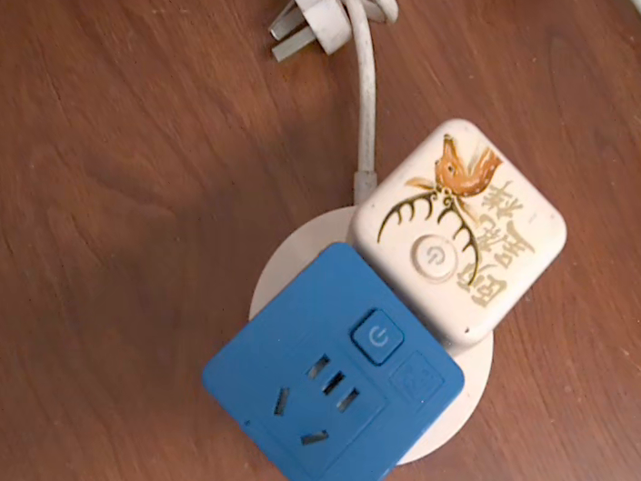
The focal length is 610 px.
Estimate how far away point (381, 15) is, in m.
0.278
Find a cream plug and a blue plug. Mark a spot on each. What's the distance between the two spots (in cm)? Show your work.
Cream plug: pixel (460, 232), depth ≈ 19.6 cm
Blue plug: pixel (333, 382), depth ≈ 18.6 cm
Offset across the image ≈ 5.9 cm
Depth offset = 19.6 − 18.6 = 1.0 cm
Straight-line distance = √(offset across the image² + depth offset²) = √(5.9² + 1.0²) = 6.0 cm
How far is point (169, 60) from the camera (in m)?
0.274
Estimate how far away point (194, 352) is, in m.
0.258
